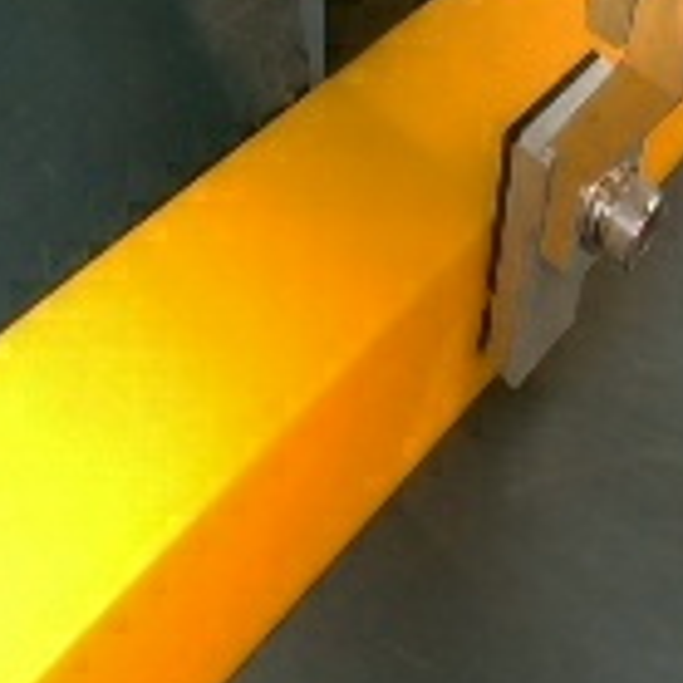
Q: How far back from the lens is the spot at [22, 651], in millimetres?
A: 85
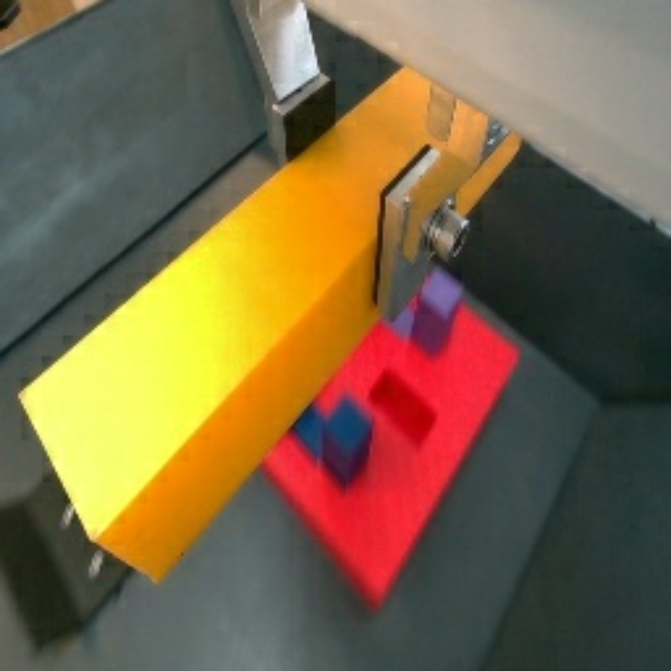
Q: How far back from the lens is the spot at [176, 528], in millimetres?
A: 112
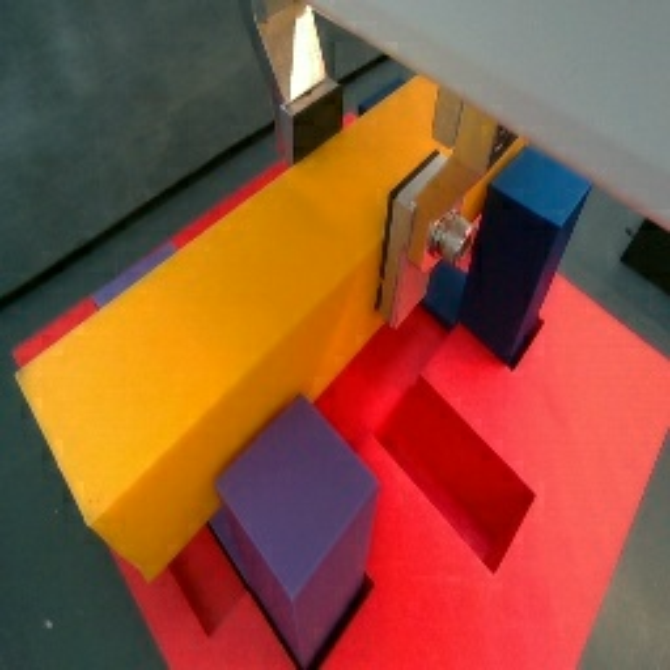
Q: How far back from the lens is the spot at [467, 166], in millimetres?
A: 103
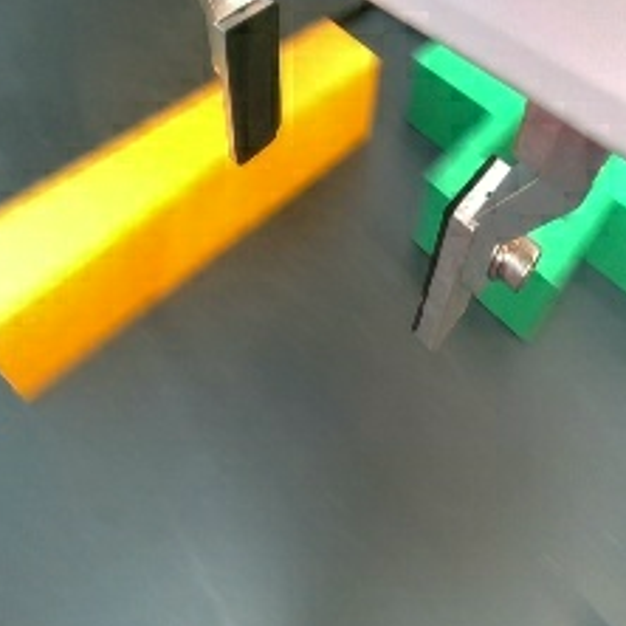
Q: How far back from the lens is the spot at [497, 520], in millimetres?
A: 158
